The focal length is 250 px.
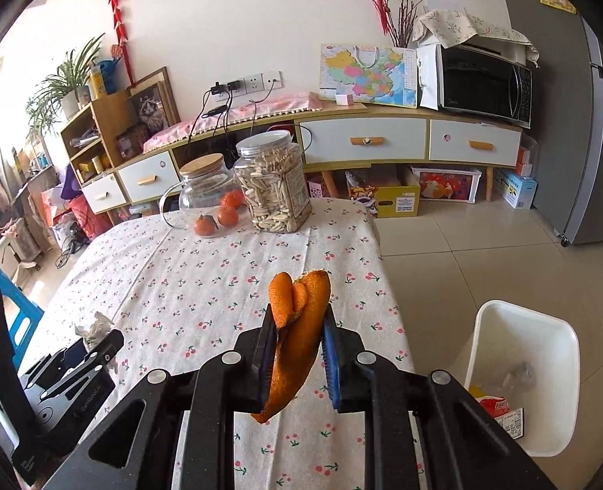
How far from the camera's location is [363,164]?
87.3cm

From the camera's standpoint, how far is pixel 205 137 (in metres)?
0.840

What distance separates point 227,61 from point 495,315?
1.290 meters

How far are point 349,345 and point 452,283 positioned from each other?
692 millimetres

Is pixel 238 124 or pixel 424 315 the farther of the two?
pixel 238 124

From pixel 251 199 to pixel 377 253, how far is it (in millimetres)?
207

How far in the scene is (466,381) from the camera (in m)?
0.205

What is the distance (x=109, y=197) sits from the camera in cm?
102.6

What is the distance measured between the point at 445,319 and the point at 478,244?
376 mm

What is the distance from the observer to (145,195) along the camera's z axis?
3.339ft

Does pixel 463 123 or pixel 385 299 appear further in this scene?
pixel 463 123

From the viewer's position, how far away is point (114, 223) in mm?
1208

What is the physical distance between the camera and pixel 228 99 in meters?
0.929

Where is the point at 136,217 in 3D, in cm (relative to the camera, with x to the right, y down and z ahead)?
(-86.0, -14.9, 106.9)

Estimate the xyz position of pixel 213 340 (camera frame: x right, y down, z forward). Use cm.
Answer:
(-10.3, 11.1, 25.6)

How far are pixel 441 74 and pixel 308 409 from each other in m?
0.938

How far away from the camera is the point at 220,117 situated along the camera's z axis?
0.835 metres

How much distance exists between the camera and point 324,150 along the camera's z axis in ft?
2.791

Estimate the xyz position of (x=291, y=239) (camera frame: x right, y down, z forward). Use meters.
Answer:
(-0.015, -0.009, 0.378)

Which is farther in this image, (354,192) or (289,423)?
(354,192)

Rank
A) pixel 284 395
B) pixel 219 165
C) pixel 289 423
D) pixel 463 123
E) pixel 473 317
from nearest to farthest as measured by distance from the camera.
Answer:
pixel 284 395 < pixel 289 423 < pixel 219 165 < pixel 473 317 < pixel 463 123

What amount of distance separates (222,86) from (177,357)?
110.0 centimetres

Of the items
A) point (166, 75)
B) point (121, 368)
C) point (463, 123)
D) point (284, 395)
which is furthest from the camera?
point (166, 75)
